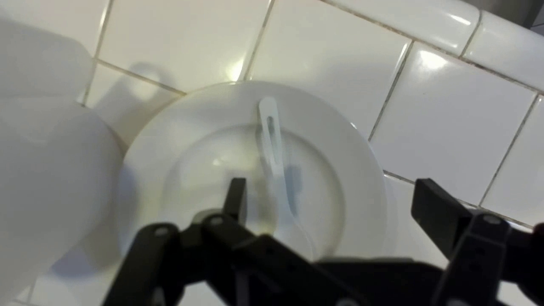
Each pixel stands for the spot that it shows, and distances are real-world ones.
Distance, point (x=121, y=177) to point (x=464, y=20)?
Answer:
28.7 cm
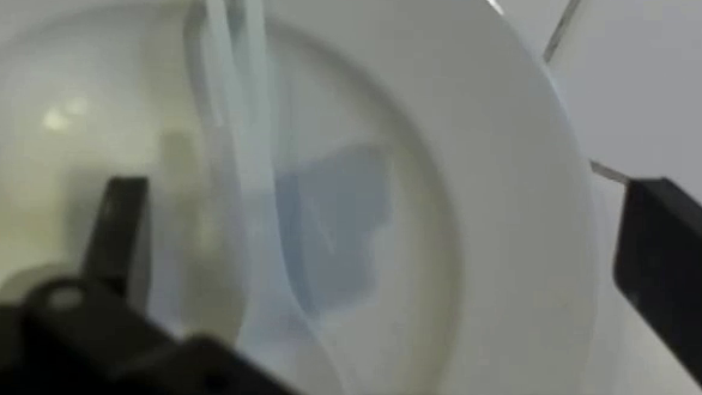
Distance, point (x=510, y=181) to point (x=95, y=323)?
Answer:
13.4 cm
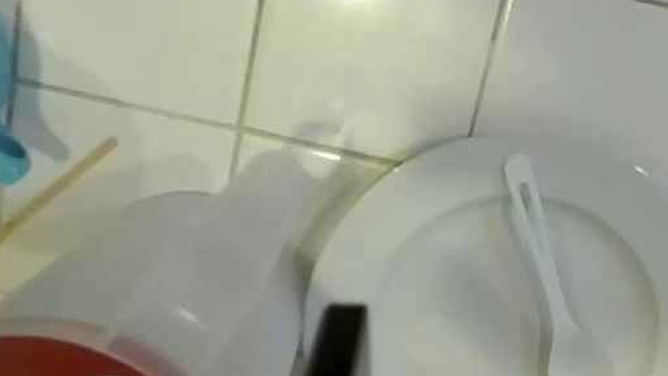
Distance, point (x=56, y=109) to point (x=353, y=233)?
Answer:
15.9 cm
